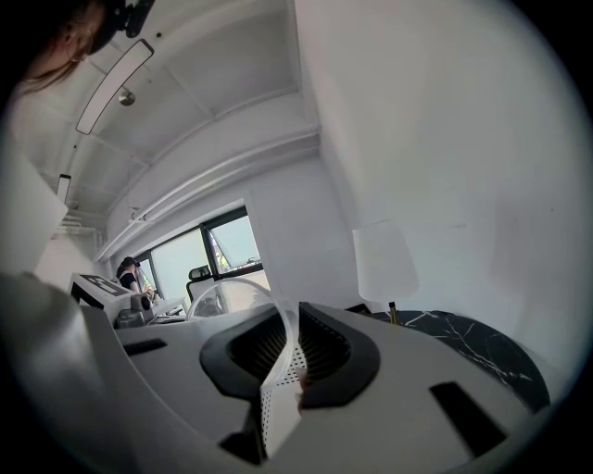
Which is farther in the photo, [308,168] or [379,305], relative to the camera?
[308,168]

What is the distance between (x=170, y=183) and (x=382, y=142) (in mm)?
2522

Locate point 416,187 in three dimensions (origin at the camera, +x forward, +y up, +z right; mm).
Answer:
(390, 167, 425)

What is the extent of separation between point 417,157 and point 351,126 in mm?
462

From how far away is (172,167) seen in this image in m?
1.600

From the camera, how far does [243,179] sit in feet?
5.255

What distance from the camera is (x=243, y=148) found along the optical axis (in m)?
1.112

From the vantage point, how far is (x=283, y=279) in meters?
1.608

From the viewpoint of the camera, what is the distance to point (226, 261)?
2001 mm

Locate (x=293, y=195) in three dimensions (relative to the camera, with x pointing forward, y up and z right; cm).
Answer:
(157.7, 44.9, -2.9)

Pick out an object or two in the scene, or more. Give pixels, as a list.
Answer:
- clear cup [243,290]

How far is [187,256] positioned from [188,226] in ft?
1.930

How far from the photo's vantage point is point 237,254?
1.976 m

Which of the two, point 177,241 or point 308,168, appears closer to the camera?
point 308,168

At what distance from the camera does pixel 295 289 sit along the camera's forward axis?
5.250 feet

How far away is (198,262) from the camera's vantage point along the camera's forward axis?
2029mm

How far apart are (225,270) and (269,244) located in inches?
37.88

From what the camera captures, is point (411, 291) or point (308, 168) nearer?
point (411, 291)
